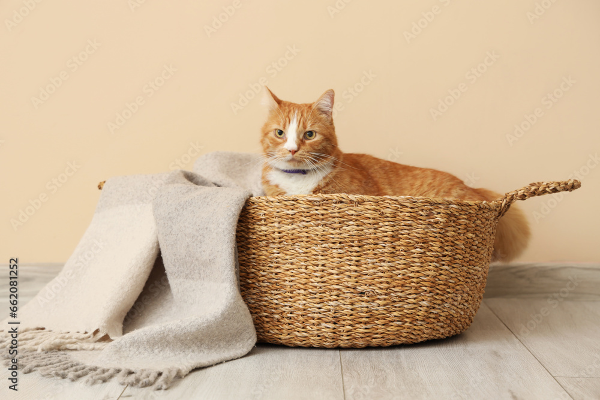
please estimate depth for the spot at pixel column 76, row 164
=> Approximately 125.0 centimetres
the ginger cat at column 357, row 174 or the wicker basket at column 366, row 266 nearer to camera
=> The wicker basket
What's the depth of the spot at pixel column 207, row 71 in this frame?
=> Approximately 123.9 centimetres
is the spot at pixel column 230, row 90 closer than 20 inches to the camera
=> No
